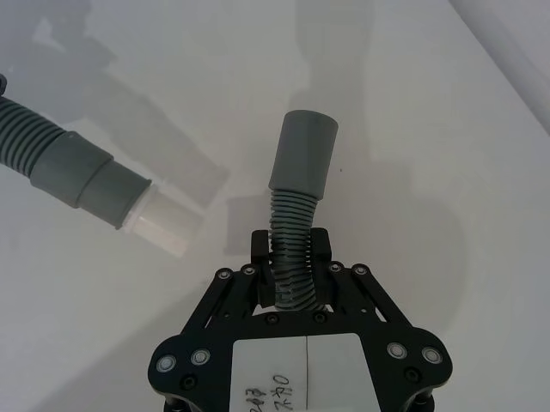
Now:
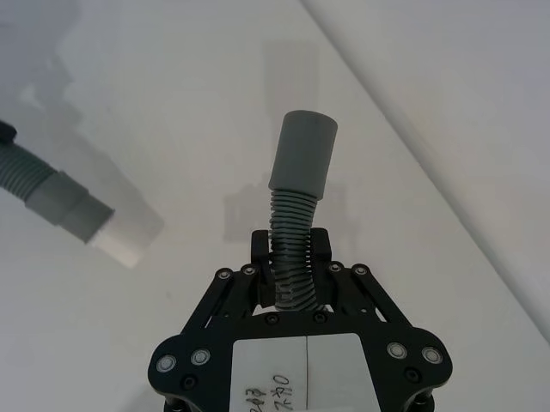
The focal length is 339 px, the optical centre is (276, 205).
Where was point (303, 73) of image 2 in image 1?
out of view
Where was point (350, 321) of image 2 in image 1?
on the gripper
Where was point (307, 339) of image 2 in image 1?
on the gripper
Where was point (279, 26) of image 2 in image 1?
out of view
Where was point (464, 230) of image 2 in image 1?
out of view
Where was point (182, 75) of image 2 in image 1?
out of view
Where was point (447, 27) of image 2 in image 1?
out of view
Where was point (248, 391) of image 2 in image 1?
on the gripper
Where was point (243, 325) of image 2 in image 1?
on the gripper
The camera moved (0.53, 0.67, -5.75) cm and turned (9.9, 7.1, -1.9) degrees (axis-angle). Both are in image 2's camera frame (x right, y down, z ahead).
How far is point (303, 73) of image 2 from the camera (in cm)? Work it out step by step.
Same point in image 1: out of view, so can't triangulate
Depth by eye: about 29.2 cm
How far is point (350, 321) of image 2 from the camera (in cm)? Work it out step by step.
Same point in image 1: it moves with the camera, so can't triangulate
Depth by eye: about 11.4 cm
